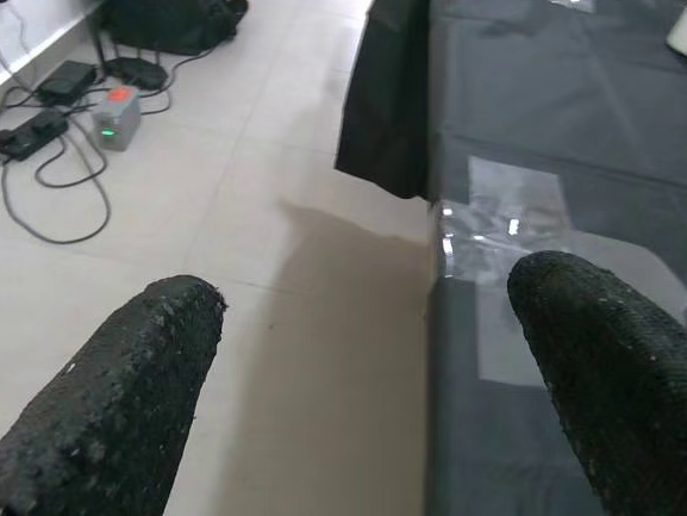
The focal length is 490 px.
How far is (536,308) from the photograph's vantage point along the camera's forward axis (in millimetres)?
93

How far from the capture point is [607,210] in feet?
1.065

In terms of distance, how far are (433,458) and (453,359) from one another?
0.153 ft

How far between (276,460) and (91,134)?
38.81 inches

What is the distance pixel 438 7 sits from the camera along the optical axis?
0.521 metres

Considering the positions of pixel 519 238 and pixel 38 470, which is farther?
pixel 519 238

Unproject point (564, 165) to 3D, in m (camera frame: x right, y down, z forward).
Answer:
(0.159, -0.067, 0.352)

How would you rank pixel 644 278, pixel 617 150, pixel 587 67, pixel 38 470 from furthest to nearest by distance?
pixel 587 67
pixel 617 150
pixel 644 278
pixel 38 470

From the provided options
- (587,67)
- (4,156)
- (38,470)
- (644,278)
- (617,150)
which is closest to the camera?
(38,470)

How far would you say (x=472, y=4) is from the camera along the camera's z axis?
0.518 meters

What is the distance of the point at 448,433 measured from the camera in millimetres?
216

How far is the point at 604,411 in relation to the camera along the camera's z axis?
2.89 inches

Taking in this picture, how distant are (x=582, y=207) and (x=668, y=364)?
0.946 ft

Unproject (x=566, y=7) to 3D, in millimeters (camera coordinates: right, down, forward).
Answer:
(248, -279, 539)

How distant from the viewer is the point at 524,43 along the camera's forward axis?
0.474 meters

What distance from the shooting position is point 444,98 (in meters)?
0.393

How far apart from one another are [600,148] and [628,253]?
0.370ft

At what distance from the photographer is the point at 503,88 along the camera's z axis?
41.3cm

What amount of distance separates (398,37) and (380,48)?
0.173 feet

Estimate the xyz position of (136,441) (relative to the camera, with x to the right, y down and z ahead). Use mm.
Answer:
(-28, 25, 65)

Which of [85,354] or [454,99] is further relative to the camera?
[454,99]

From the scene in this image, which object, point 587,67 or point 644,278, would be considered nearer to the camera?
point 644,278

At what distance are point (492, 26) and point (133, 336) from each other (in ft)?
1.700
